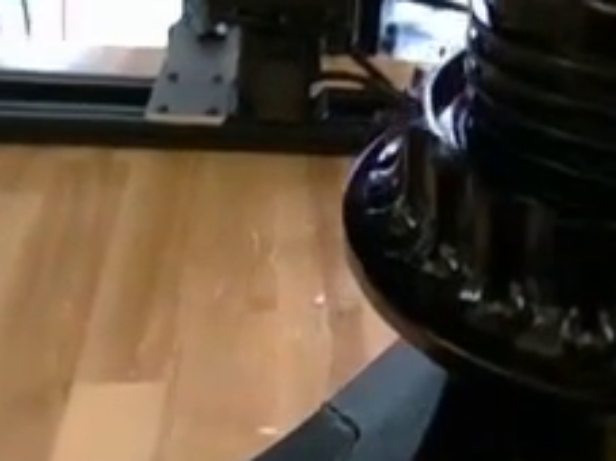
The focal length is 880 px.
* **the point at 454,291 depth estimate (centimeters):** 7.2
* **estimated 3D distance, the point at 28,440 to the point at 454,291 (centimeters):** 36.5
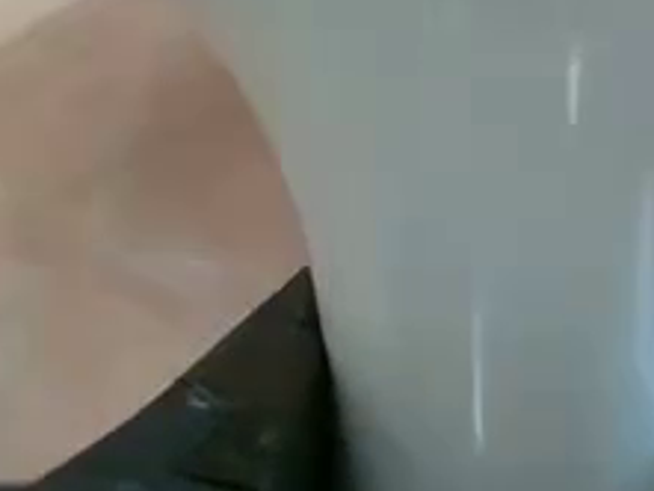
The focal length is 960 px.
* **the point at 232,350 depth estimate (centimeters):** 8.5
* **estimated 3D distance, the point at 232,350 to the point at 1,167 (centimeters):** 5.7
